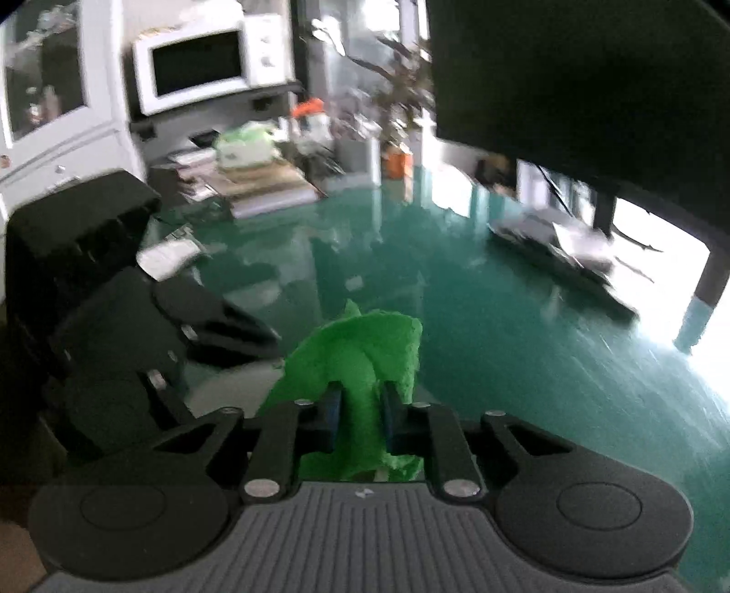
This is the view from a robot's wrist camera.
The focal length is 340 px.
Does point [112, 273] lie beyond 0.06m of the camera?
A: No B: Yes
B
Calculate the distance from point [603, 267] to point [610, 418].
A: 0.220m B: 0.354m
A
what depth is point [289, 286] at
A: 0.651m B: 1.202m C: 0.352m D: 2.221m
C
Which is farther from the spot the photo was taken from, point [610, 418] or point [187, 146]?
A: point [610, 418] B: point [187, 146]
B
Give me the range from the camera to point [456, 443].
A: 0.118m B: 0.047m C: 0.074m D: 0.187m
C
